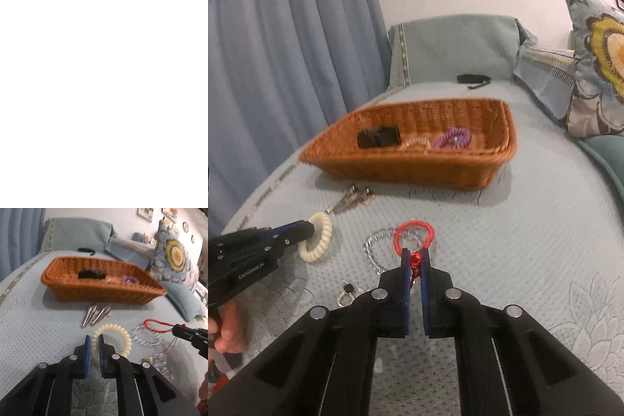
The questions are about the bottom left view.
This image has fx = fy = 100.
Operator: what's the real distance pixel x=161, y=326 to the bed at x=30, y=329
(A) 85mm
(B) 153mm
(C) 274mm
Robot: (C) 274mm
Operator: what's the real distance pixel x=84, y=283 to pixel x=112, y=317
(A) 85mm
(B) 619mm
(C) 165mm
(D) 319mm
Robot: (A) 85mm
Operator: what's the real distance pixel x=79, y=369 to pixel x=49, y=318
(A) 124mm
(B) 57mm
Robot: (A) 124mm
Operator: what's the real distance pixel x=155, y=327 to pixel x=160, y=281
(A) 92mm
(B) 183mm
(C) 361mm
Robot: (C) 361mm
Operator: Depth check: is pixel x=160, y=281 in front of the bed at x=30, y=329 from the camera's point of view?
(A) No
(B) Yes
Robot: (A) No
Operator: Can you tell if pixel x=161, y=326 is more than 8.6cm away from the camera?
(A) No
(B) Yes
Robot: (B) Yes
